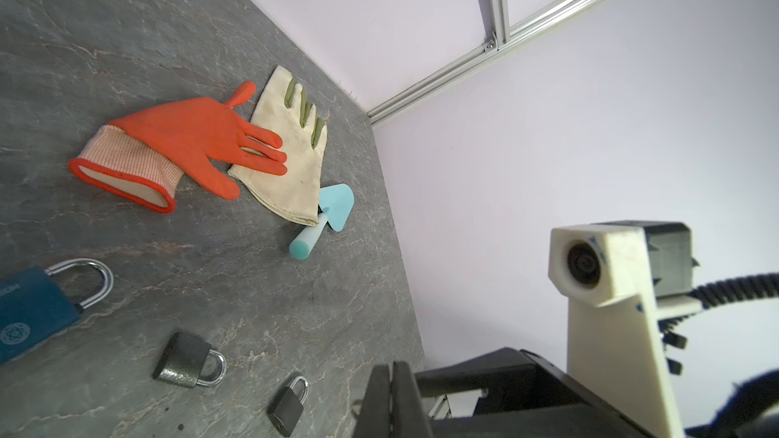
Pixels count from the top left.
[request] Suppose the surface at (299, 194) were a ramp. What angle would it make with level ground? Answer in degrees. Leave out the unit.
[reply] 19
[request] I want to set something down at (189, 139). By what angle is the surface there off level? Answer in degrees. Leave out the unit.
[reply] 3
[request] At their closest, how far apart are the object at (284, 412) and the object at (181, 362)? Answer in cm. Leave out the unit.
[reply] 7.2
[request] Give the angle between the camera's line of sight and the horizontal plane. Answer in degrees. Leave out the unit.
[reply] 22
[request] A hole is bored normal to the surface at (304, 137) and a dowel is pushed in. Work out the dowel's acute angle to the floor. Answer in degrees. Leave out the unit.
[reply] 83
